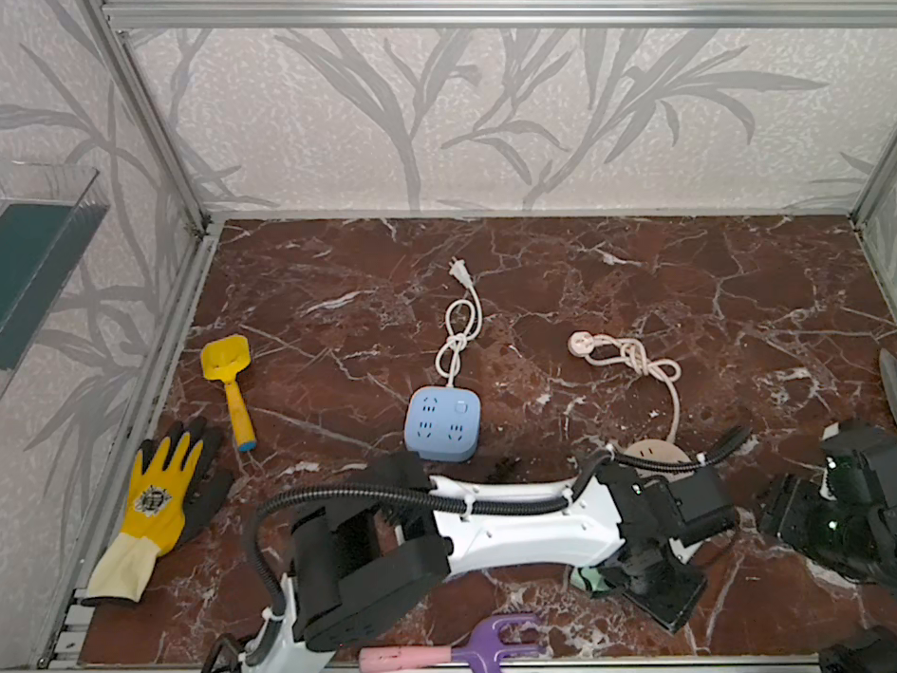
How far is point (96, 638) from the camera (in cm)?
81.1
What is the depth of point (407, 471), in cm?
49.7
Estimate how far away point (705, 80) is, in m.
1.083
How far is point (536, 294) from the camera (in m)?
1.139
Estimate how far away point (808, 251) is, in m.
1.200
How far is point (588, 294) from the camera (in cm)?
113.3
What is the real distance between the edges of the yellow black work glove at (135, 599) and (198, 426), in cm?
21.6
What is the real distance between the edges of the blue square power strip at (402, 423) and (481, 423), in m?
0.108
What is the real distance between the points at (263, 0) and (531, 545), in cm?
80.8
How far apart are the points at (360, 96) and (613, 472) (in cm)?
73.3
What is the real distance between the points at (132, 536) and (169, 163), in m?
0.589
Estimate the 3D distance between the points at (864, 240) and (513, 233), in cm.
64.2
